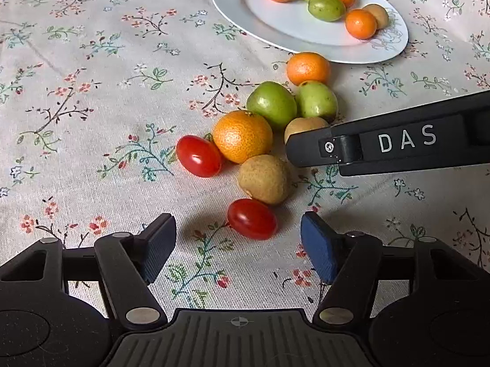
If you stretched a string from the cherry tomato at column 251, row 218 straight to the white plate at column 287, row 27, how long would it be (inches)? 7.6 inches
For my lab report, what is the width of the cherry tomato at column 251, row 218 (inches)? 0.8 inches
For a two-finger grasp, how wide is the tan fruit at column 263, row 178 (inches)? 1.1 inches
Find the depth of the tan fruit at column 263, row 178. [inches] 6.8 inches
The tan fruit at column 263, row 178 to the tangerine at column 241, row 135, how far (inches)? 1.2 inches
